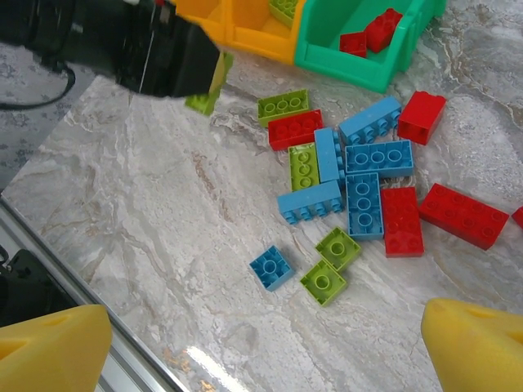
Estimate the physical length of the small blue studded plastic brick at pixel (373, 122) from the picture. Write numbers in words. sixty-six millimetres
